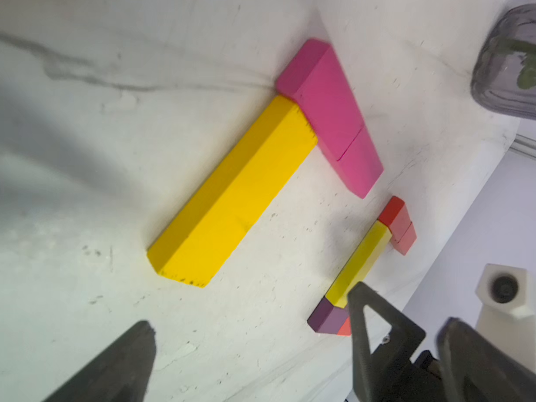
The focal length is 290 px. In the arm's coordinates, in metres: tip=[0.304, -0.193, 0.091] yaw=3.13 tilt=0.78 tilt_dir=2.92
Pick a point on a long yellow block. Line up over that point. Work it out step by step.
Long yellow block: pixel (231, 191)
Going straight down, the gripper lands at: (210, 233)
Offset right in the picture ~ 0.013 m
Offset up in the picture ~ 0.015 m
Picture right, in the arm's axes = (cos(yaw), sin(yaw)) = (cos(3.13), sin(3.13)) = (-1.000, 0.012)
Picture up, in the arm's axes = (-sin(yaw), cos(yaw)) = (-0.012, -1.000)
Move = offset right * picture right + offset up * picture up = 0.013 * (-1.000, 0.012) + 0.015 * (-0.012, -1.000) = (-0.013, -0.015) m
New position = tip + move = (0.304, -0.193) + (-0.013, -0.015) = (0.291, -0.208) m
Length of the move = sqrt((-0.013)**2 + (-0.015)**2) = 0.01985 m
Lined up before the move (within 0.02 m)? 0.01985 < 0.02, so yes
